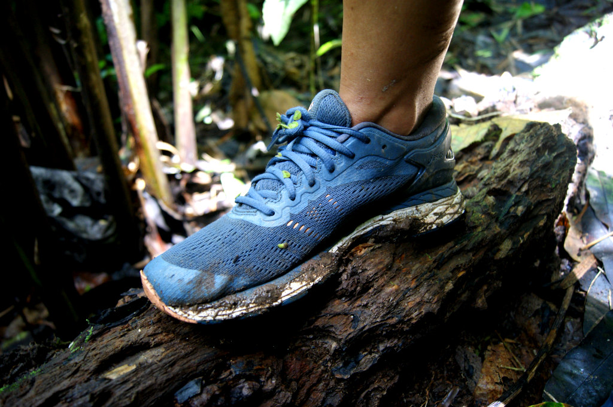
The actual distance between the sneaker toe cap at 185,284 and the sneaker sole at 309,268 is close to 92 mm.
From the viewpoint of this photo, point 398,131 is 349 mm away.
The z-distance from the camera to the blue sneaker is 332 mm.
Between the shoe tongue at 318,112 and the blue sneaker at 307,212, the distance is 83 mm.
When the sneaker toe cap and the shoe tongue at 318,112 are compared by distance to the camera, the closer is the sneaker toe cap.
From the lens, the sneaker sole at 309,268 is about 322 mm away.
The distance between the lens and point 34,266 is 470 mm.
